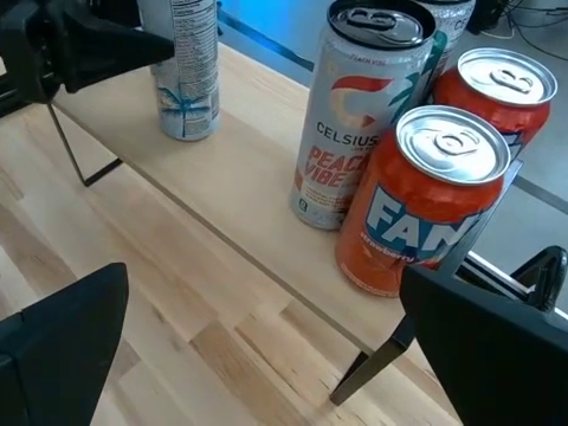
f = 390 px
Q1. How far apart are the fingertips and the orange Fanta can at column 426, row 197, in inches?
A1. Approx. 4.3 in.

